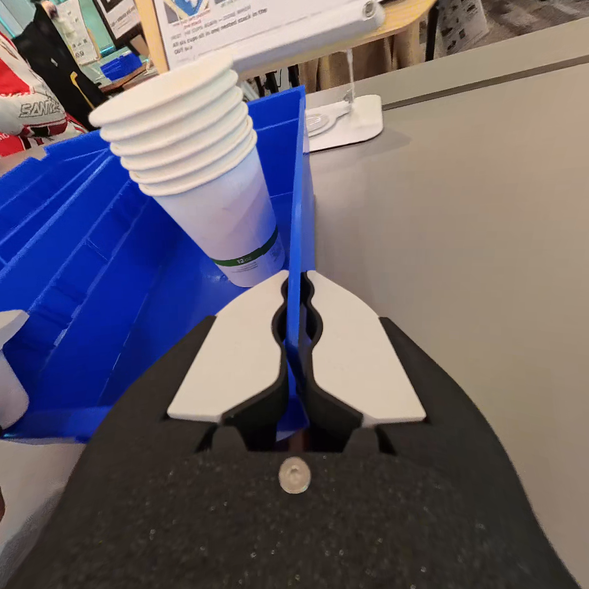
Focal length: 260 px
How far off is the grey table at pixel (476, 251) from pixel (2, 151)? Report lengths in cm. ~140.5 cm
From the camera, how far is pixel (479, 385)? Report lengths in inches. The depth is 6.1 in.
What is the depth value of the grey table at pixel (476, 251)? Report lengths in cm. Depth: 21.0 cm.
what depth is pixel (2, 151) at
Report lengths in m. About 0.900 m from the camera.
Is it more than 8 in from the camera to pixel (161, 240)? Yes
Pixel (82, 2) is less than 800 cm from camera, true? Yes
